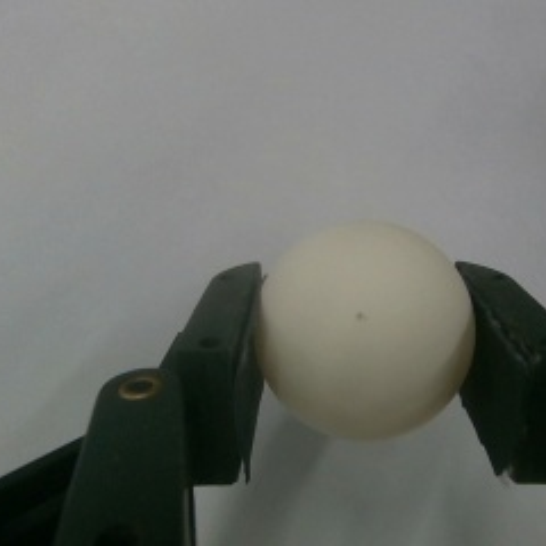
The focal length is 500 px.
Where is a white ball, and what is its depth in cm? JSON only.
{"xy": [365, 335], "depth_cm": 6.6}
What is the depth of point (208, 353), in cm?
6.5
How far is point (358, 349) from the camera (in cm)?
6.6
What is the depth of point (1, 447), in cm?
11.8
